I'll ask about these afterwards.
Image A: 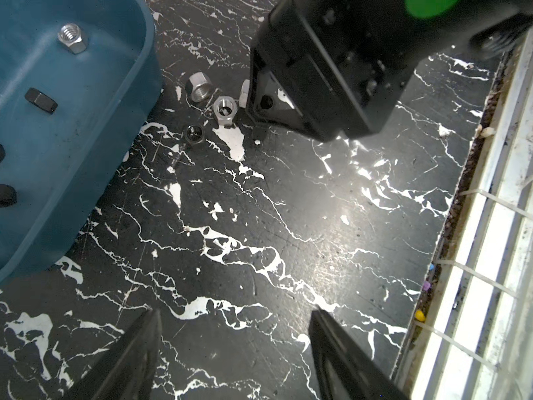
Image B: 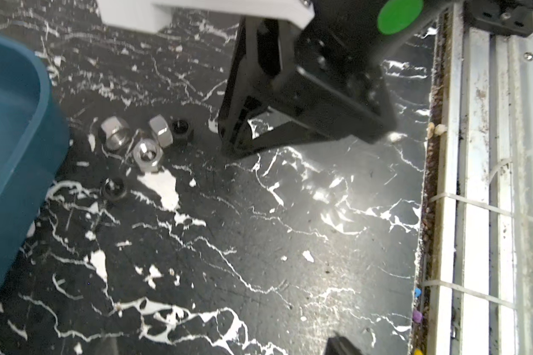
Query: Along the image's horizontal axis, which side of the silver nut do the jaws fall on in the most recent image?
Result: right
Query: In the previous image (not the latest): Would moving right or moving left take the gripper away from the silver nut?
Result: right
